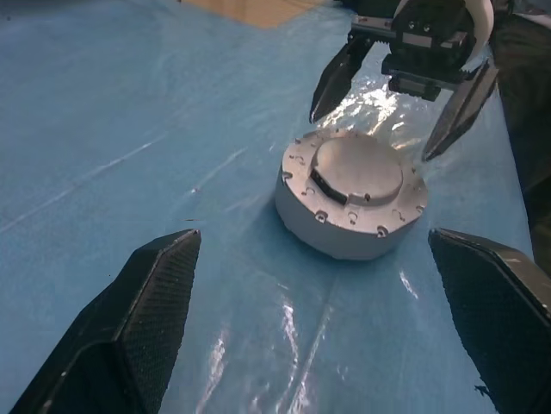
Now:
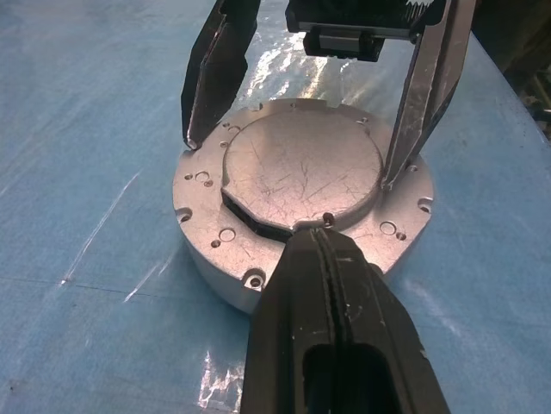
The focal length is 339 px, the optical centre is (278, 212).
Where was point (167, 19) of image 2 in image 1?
[280, 58]
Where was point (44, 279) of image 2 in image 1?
[184, 186]
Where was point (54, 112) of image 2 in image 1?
[198, 97]
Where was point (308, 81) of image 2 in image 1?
[368, 128]
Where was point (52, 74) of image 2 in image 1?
[199, 73]
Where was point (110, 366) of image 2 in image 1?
[214, 236]
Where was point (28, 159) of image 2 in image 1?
[180, 120]
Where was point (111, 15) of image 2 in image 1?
[242, 44]
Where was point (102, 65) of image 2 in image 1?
[231, 77]
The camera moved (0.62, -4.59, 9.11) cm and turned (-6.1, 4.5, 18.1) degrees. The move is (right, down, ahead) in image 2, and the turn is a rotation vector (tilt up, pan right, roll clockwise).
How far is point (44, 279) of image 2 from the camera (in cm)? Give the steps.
Same point in image 1: (184, 186)
Lens distortion: too large to triangulate
Depth ~ 13.5 cm
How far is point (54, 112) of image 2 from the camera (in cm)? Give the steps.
Same point in image 1: (198, 97)
Lens distortion: too large to triangulate
Depth ~ 20.9 cm
